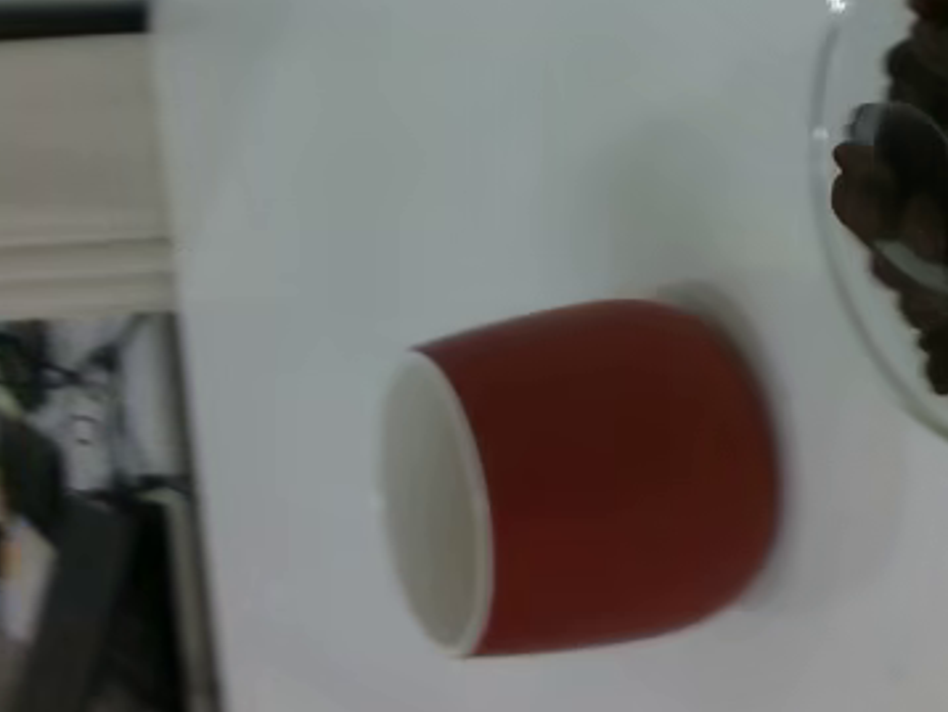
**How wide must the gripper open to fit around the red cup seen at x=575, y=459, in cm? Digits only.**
10.9

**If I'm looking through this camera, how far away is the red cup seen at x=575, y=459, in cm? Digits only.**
39.8

